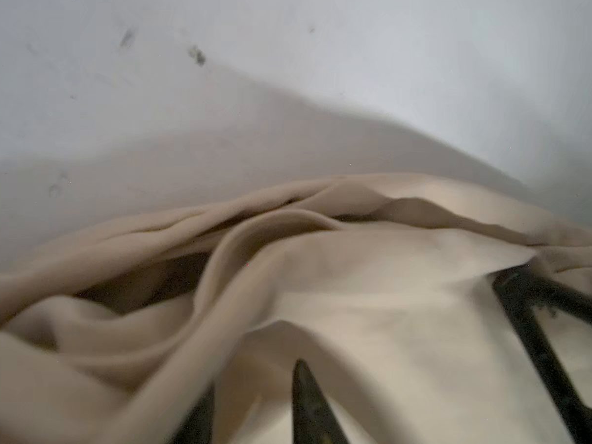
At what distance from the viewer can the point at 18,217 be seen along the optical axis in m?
0.093

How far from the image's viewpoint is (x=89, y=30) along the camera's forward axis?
0.091 meters

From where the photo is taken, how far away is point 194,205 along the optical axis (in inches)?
4.68

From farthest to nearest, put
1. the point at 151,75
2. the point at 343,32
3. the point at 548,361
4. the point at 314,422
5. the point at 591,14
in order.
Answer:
the point at 591,14
the point at 548,361
the point at 343,32
the point at 151,75
the point at 314,422

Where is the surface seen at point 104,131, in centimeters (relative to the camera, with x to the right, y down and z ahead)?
(-6.4, -2.8, 9.9)

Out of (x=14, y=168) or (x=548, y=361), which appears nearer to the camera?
(x=14, y=168)

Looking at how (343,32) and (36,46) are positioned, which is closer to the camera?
(36,46)

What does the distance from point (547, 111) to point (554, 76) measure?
19 millimetres

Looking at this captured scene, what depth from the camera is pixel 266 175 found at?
0.131 m

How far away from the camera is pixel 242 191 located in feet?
0.417

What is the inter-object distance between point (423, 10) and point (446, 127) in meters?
0.053

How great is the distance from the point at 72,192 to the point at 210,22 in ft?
0.237

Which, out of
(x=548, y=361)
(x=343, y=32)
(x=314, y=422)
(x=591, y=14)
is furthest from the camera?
(x=591, y=14)

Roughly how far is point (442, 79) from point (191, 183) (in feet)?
0.430

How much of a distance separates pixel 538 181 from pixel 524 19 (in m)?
0.086

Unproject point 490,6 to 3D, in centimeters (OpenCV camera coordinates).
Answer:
(9.8, -10.5, 17.6)

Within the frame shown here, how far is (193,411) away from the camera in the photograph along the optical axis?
76 mm

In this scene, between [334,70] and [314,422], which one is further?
[334,70]

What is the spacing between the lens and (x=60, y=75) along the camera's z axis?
0.090 meters

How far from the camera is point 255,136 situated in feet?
0.413

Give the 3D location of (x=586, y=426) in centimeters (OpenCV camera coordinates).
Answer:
(10.8, 7.1, 15.0)

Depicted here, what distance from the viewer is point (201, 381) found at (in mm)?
86

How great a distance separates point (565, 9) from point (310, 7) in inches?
6.82
